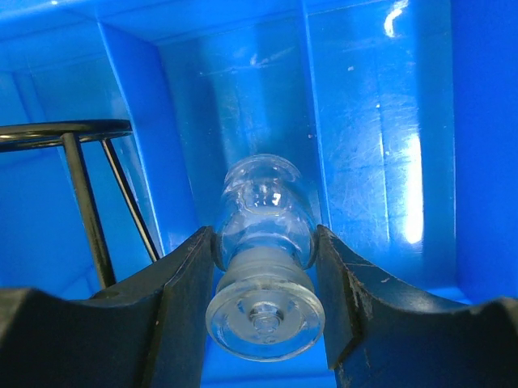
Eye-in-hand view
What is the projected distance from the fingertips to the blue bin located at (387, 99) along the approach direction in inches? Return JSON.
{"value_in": 2.9}

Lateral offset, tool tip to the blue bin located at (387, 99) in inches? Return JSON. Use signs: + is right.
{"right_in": 2.7}

